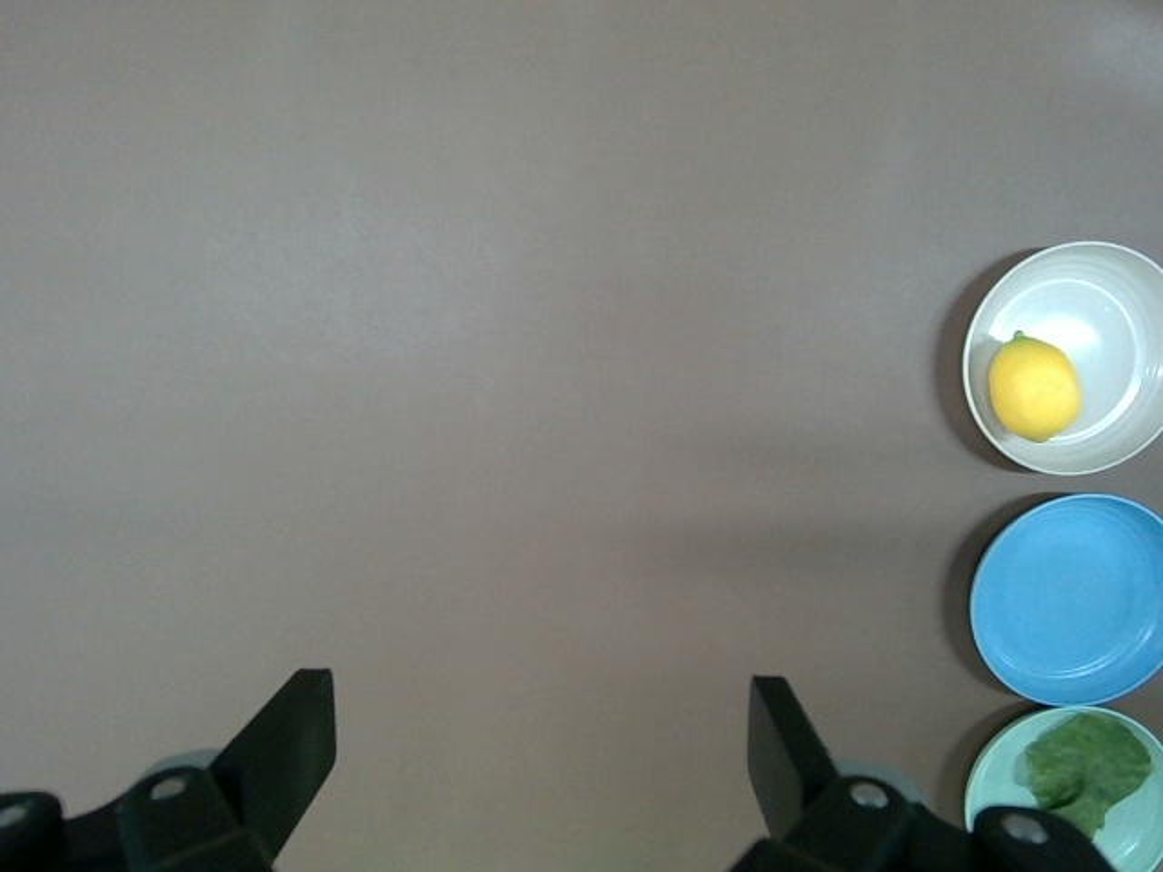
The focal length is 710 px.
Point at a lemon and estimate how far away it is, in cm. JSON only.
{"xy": [1036, 395], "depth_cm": 56.4}
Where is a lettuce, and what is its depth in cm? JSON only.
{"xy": [1087, 762], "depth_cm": 65.2}
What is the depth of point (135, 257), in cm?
59.6
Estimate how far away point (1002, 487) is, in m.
0.632
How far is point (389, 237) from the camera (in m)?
0.596
